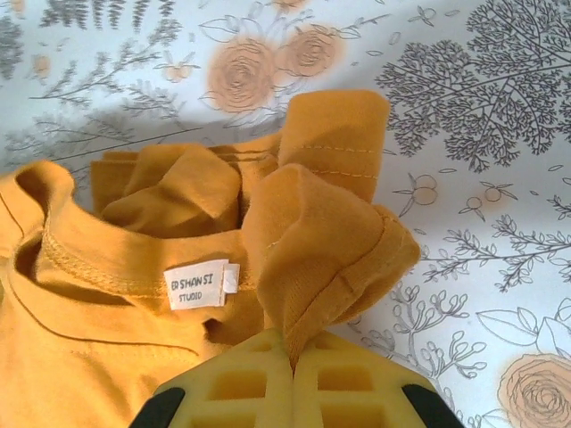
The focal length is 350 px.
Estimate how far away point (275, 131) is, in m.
0.193
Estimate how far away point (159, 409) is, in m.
0.057
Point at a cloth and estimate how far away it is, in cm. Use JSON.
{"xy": [277, 204], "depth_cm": 9.8}
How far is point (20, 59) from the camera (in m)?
0.247
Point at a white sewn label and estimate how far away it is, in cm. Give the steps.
Location: (194, 284)
Edge pixels: (167, 287), (222, 282)
Span in the image = sqrt((222 - 167)^2 + (287 - 282)^2) = 55 px
Actual span: about 2.2 cm
Depth = focal length * actual span / span in the image = 350 * 2.2 / 55 = 14.0 cm
